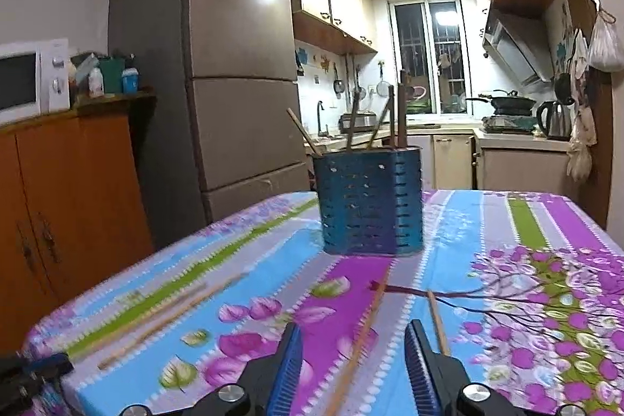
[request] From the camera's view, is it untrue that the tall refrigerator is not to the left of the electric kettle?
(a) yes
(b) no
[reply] (a)
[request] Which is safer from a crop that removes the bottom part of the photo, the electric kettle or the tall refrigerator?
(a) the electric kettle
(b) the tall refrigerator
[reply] (b)
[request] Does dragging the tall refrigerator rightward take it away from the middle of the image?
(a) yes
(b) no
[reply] (b)
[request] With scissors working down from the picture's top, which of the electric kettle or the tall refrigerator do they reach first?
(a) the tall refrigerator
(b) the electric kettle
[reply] (a)
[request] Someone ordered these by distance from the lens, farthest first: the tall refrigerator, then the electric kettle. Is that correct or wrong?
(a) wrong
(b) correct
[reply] (a)
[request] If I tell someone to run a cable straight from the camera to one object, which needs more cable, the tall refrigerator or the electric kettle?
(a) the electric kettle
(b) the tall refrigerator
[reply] (a)
